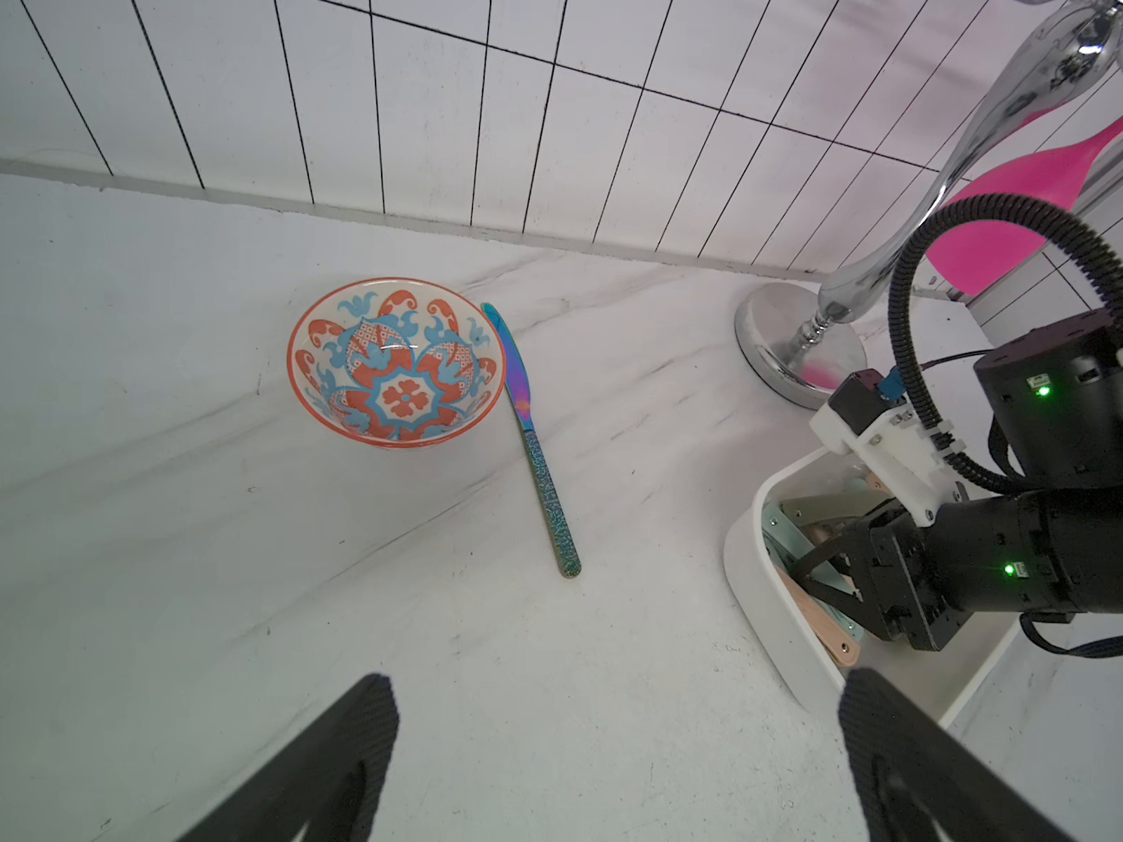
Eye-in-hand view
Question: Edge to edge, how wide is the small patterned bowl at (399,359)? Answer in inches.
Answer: Around 5 in, I'd say.

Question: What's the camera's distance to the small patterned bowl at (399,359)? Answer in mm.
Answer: Roughly 334 mm from the viewpoint.

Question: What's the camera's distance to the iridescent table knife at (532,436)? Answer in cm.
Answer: It's about 35 cm away.

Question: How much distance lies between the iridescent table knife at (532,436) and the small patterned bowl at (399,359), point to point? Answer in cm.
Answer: Just about 11 cm.

